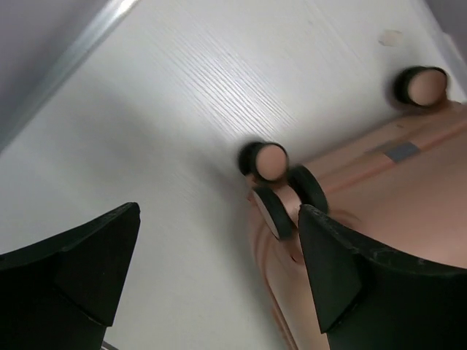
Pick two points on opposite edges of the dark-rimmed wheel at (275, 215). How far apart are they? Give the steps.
Physical size ~ 5.1 cm
Edge pixels: (259, 186), (288, 239)
Size in pixels = sqrt((288 - 259)**2 + (239 - 186)**2) = 60 px
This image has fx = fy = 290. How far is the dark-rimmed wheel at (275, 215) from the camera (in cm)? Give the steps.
Depth = focal length * physical size / size in pixels = 290 * 5.1 / 60 = 24.6 cm
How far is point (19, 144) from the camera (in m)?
0.369
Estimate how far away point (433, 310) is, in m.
0.055
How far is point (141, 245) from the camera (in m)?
0.433
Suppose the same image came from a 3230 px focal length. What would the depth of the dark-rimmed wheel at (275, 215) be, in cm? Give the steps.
Depth = focal length * physical size / size in pixels = 3230 * 5.1 / 60 = 274.6 cm
